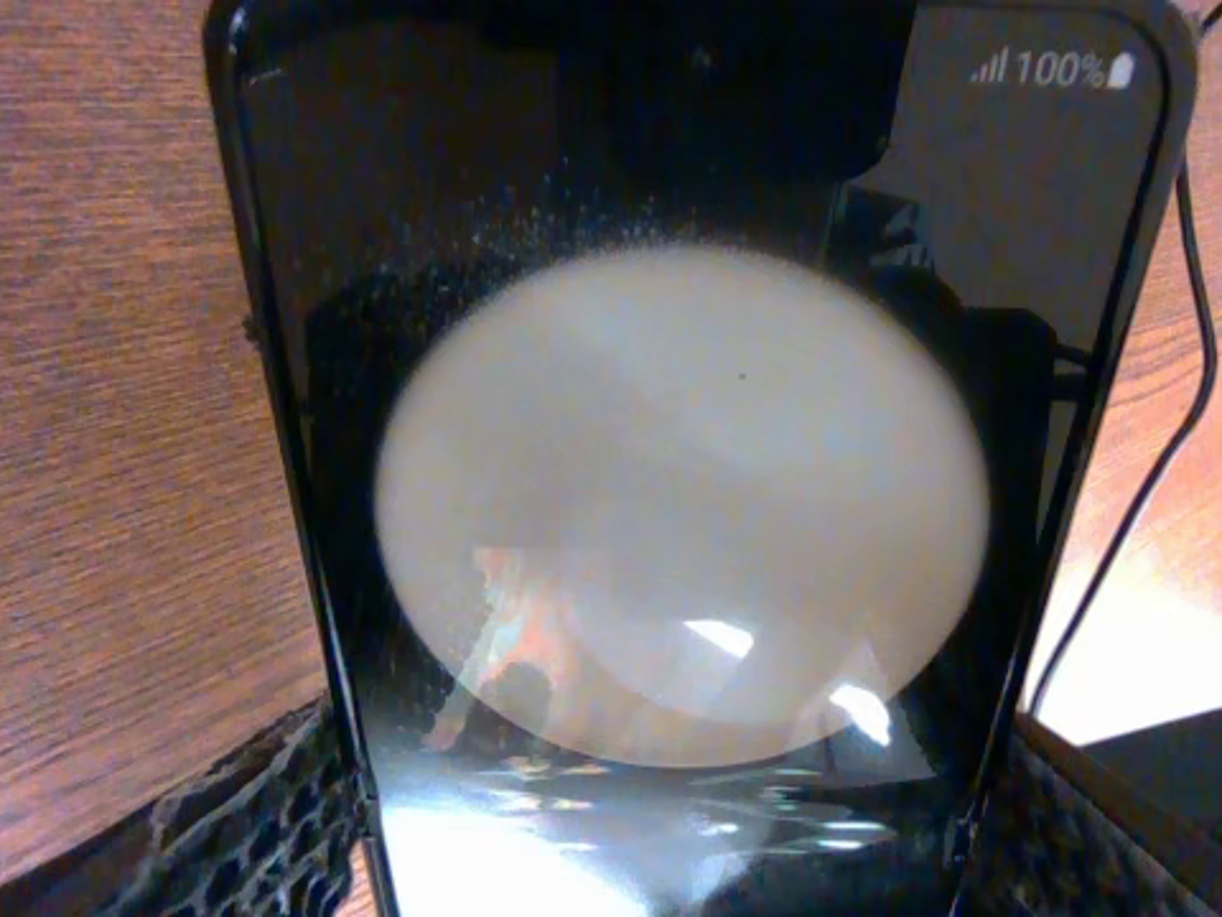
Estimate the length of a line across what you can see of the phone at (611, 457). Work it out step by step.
Physical span ~ 7.4 cm
Edge pixels: (286, 457), (1088, 457)
Span in pixels = 1088 - 286 = 802 px
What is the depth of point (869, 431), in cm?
7.3
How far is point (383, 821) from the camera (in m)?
0.094
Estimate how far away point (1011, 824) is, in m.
0.090
